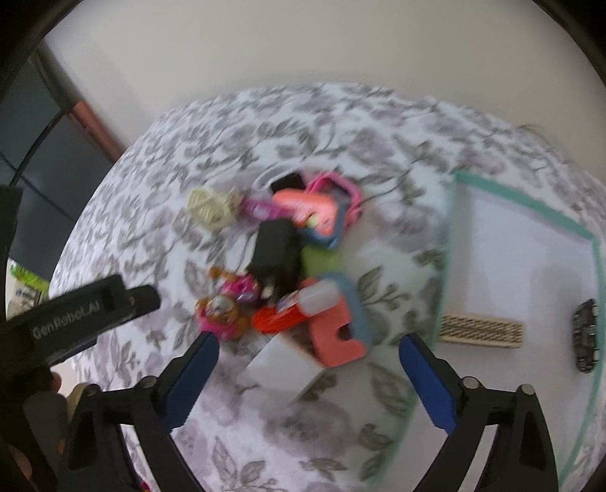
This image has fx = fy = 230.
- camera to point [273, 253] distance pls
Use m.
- It's roughly 0.164m from the lens.
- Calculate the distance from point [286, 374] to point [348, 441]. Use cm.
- Around 7.6cm, point to point.
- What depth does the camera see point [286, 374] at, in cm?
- It's 14.9cm away.
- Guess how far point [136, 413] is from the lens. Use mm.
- Maybe 49mm.
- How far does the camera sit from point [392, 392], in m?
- Point [392, 392] sits about 0.150m away.
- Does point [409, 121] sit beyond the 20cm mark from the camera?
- Yep
